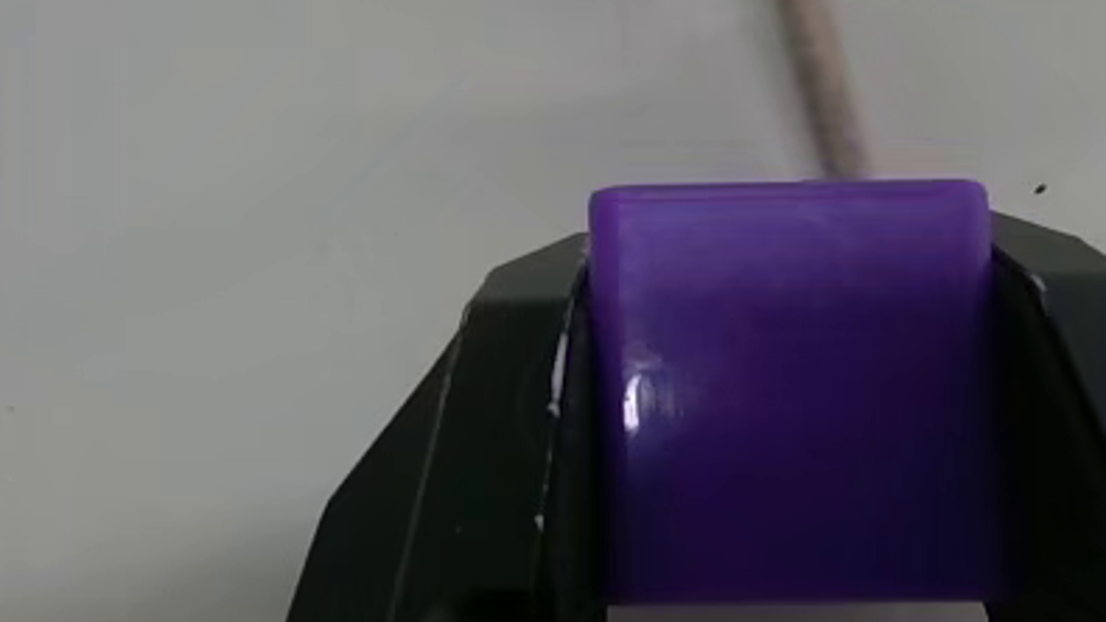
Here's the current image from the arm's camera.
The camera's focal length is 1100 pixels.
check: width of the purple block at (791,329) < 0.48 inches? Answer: no
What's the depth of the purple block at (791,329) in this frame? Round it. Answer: Roughly 3 inches.
